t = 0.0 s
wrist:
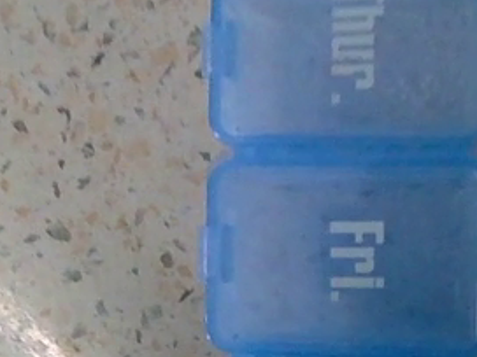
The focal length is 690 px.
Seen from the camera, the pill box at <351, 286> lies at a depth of 9.1 cm.
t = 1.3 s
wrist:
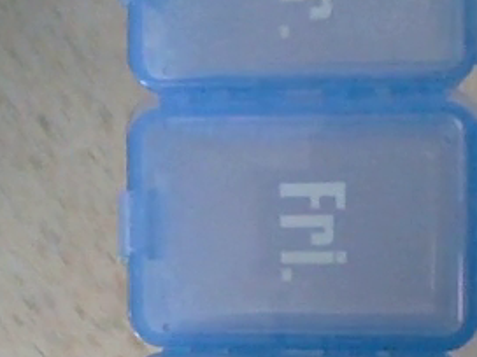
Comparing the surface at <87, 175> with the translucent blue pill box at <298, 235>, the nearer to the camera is the translucent blue pill box at <298, 235>.
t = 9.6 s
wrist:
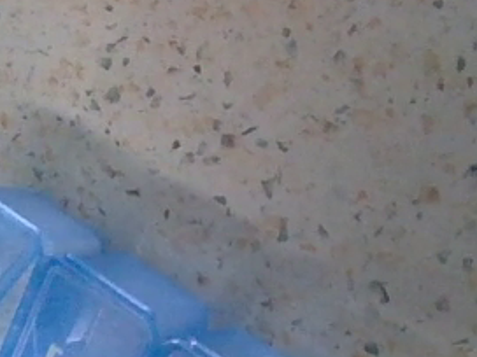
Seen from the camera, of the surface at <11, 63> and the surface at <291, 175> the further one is the surface at <11, 63>.
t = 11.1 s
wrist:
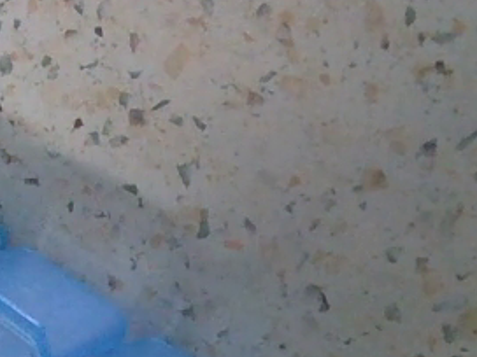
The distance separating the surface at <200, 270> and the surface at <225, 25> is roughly 3.8 cm.
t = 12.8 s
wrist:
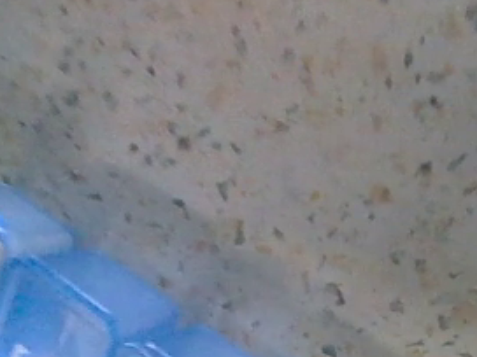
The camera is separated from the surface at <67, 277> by 12.6 cm.
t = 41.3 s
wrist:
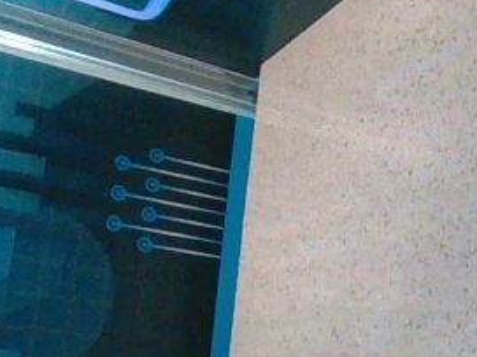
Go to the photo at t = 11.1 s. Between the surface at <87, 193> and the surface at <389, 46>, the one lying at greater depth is the surface at <87, 193>.
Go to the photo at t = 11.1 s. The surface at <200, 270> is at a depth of 11.0 cm.
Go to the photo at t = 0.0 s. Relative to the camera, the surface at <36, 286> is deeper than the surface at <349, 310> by 3.2 cm.
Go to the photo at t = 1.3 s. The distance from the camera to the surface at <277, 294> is 7.2 cm.
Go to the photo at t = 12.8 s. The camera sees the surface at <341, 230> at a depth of 12.0 cm.
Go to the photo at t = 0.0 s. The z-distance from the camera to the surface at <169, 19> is 12.4 cm.
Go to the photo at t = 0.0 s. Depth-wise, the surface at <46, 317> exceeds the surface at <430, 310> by 3.4 cm.
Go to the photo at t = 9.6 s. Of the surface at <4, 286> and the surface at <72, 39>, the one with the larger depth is the surface at <72, 39>.
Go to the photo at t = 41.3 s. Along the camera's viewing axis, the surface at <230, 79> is 87.8 cm out.
